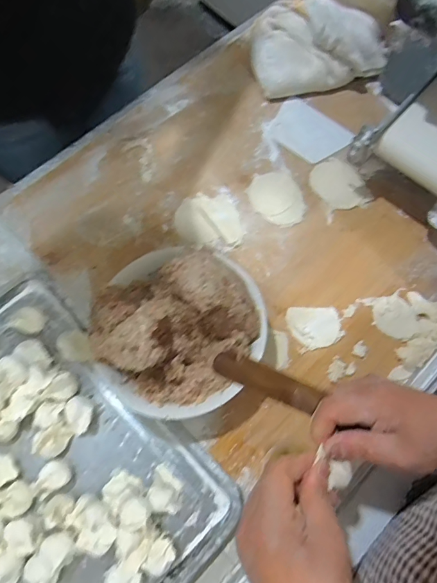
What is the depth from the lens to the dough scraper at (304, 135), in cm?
62.1
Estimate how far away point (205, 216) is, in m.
0.574
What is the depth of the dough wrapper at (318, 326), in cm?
51.6
